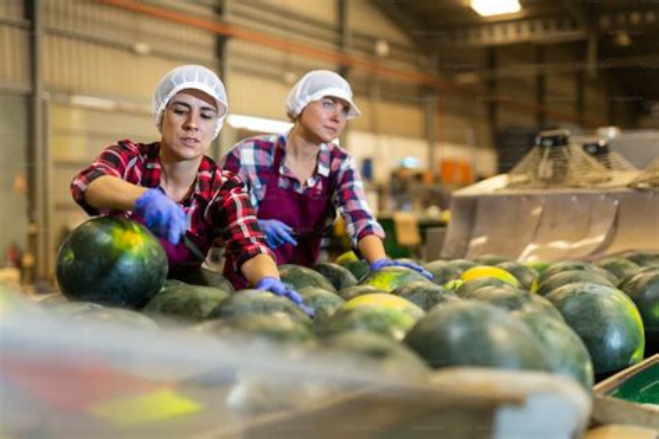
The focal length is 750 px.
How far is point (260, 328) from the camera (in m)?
1.350
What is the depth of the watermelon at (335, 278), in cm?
265.7
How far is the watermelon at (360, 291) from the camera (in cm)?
202.1
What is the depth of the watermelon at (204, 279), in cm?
241.8
